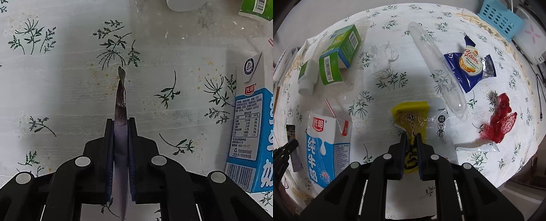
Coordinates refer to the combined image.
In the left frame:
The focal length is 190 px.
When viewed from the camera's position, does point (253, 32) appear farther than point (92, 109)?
Yes

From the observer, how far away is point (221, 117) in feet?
0.507

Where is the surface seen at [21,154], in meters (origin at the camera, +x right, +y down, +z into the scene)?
(-0.091, 0.039, 0.131)

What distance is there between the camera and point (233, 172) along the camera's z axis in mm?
137

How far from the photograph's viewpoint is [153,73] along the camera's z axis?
15.0cm

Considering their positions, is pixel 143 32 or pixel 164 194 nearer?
pixel 164 194

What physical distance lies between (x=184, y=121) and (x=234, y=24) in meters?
0.115

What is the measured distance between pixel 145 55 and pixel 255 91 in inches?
3.74

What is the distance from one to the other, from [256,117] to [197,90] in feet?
0.181

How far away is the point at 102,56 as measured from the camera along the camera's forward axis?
0.478ft

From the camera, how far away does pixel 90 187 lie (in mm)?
72

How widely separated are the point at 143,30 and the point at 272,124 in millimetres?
131

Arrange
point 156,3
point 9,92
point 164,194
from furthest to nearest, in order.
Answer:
point 156,3 > point 9,92 > point 164,194

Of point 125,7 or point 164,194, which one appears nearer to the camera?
point 164,194

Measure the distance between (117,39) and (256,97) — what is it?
122 mm

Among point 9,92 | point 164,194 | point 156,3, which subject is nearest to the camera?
point 164,194

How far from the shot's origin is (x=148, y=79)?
0.149 m

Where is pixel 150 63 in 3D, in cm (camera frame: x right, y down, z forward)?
(1.2, -3.8, 15.0)

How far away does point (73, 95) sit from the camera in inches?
5.53

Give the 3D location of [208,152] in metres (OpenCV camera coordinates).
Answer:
(0.060, 0.037, 0.150)

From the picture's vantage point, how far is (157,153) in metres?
0.094

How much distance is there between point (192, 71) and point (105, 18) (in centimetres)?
8.8

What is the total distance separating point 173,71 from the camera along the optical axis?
0.152 m
